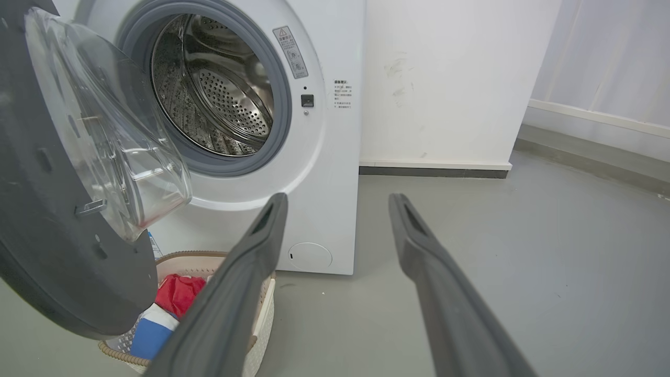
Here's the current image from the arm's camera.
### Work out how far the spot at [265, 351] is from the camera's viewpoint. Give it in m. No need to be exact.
0.56

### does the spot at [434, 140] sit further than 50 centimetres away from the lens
yep

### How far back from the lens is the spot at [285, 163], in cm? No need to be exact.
54

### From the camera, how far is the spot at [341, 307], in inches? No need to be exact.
25

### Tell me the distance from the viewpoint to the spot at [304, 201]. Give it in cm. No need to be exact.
57

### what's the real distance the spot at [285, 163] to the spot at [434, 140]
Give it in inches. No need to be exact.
30

